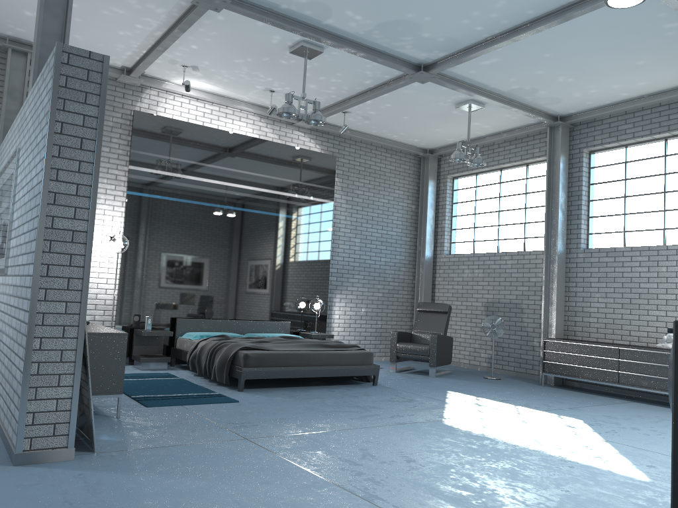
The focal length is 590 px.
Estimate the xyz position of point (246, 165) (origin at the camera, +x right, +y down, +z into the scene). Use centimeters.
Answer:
(-142, -137, 904)

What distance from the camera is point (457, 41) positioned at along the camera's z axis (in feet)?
21.5

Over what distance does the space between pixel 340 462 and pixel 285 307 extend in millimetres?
5651

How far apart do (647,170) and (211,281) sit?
6.37 m

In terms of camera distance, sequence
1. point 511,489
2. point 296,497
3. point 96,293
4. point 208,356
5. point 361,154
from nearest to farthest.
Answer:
point 296,497 → point 511,489 → point 208,356 → point 96,293 → point 361,154

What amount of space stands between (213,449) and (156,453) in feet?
1.22

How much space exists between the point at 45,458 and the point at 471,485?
98.4 inches

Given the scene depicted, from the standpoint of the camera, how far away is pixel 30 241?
3686 millimetres

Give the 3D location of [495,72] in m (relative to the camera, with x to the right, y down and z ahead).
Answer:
(1.96, -2.27, 7.34)

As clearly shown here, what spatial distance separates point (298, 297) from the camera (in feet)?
31.2

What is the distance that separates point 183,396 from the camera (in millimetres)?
5776

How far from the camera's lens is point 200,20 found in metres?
6.41

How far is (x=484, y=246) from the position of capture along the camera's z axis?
10.4 metres

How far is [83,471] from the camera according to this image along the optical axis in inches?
131

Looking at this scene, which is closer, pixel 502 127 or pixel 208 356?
pixel 208 356

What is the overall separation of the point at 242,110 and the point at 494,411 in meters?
5.89

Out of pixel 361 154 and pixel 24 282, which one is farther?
pixel 361 154

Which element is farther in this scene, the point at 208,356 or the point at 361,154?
the point at 361,154

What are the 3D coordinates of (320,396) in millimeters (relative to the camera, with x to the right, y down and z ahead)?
(-204, 1540, 6339)

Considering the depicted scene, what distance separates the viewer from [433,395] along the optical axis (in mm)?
6854

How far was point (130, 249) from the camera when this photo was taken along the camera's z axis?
8011mm

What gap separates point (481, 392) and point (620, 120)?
4.36m

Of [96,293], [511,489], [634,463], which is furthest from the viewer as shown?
[96,293]
